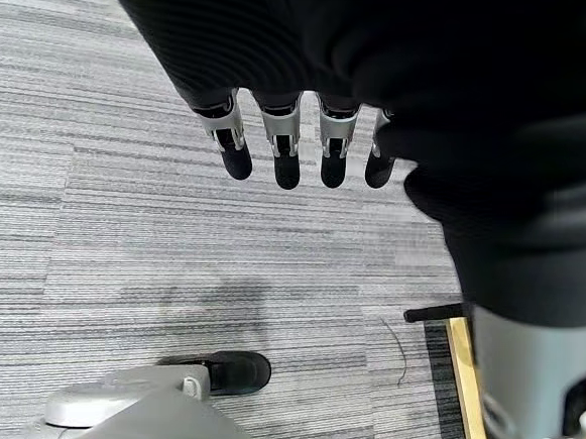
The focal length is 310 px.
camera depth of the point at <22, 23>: 64 cm
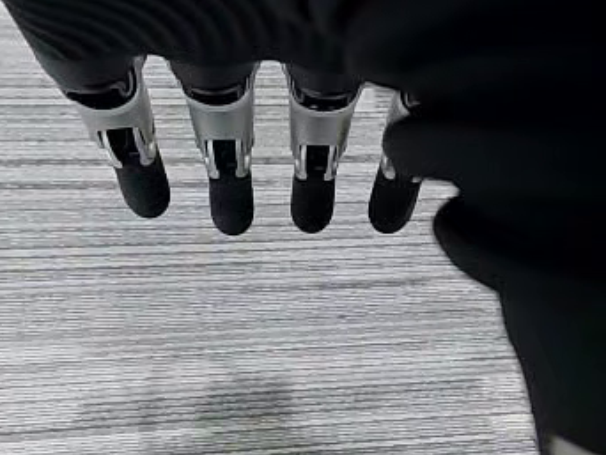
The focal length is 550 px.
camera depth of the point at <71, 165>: 62 cm
